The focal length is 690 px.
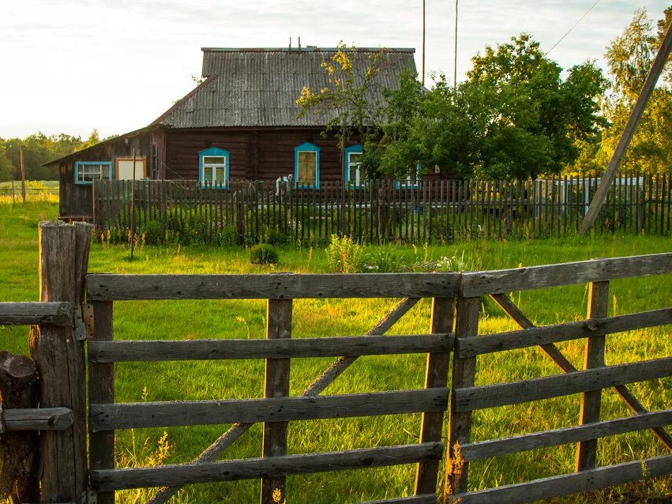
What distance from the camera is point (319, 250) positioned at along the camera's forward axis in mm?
14709

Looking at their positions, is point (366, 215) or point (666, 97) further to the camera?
point (666, 97)

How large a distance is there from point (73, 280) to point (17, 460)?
2.90 ft

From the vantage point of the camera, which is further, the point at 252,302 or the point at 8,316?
the point at 252,302

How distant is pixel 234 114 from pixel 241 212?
10178 millimetres

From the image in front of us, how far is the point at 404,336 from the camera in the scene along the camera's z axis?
145 inches

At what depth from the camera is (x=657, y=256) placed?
14.8 feet

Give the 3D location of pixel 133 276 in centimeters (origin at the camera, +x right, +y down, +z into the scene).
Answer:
(-92, 11, 311)

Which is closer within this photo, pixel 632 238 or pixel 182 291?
pixel 182 291

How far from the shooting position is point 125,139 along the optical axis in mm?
25748

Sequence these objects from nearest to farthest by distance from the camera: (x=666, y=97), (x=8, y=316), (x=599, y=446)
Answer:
(x=8, y=316) < (x=599, y=446) < (x=666, y=97)

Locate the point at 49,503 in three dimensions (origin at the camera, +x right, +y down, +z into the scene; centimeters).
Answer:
(-130, 114, 307)

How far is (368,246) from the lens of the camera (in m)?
15.3

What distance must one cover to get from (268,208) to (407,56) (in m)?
15.5

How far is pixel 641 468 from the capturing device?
4.53 m

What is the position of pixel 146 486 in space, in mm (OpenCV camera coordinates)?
(-921, 1137, 3319)

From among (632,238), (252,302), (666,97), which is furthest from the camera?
(666,97)

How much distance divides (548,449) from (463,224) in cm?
1168

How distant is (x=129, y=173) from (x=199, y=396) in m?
21.5

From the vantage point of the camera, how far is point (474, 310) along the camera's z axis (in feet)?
12.5

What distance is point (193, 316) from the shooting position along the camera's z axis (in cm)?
868

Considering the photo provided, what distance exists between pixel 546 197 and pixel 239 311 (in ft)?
34.2

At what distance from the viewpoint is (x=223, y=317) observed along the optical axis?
8626 millimetres
